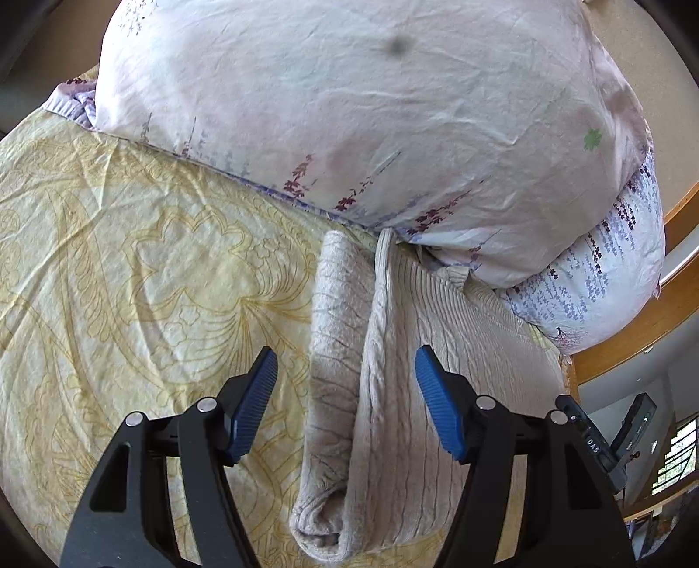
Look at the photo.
[request] How far back from the lens is pixel (396, 479)?
[reply] 11.6 centimeters
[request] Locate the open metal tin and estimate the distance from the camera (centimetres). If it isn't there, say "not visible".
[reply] not visible
[request] quick q: the pale yellow patterned cotton sheet at (130, 271) under 7 centimeters from the cam? Write 1 for yes and 0 for no. If it isn't there, say "not visible".
[reply] 0
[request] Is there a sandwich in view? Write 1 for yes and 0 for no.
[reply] 0
[request] Pixel (576, 330) to pixel (436, 93), how far?
[reply] 50.6 centimeters
